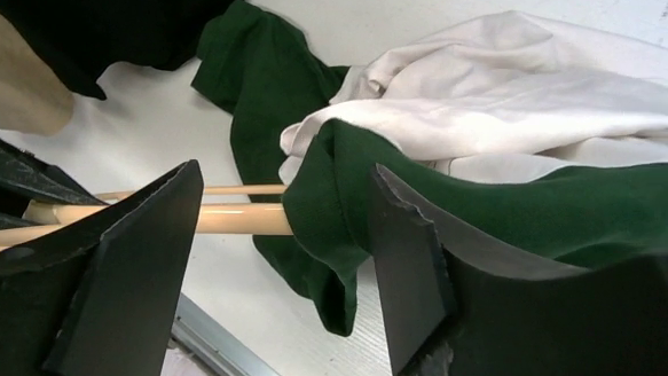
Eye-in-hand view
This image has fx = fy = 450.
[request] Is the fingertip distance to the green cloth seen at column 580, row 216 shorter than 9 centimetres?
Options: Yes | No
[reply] No
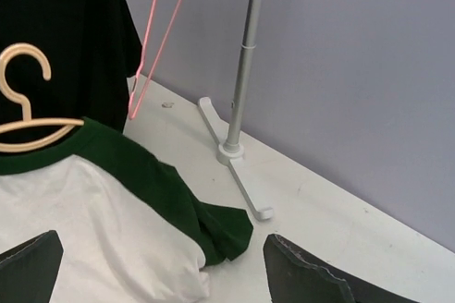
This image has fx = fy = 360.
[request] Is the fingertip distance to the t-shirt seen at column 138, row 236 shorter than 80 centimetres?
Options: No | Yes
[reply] Yes
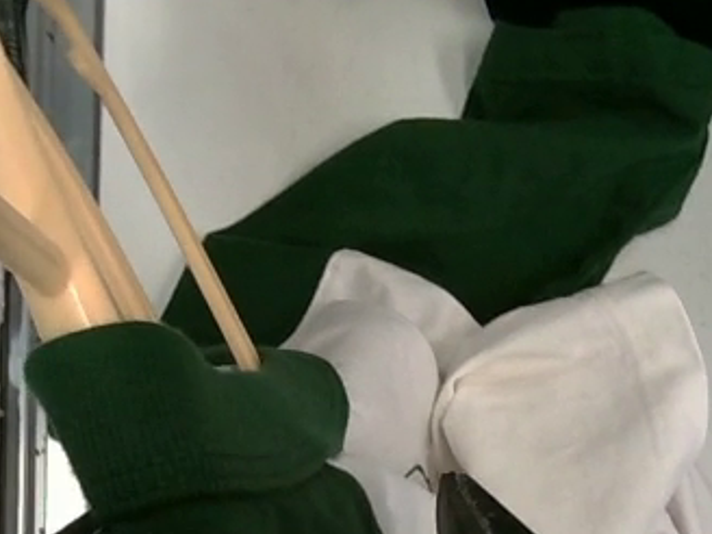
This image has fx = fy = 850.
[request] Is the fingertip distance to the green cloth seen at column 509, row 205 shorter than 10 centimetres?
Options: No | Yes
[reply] No
